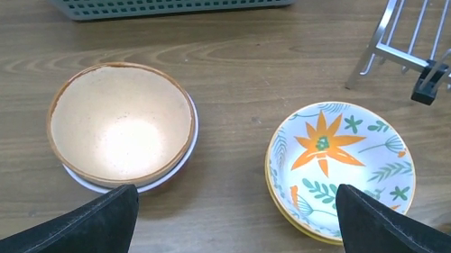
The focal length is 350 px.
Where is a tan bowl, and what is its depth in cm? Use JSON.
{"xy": [121, 119], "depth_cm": 32.9}
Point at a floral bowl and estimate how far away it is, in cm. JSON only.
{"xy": [330, 145], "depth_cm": 33.4}
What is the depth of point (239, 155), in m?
0.355
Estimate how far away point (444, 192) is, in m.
0.349
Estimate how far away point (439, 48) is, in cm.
42.2
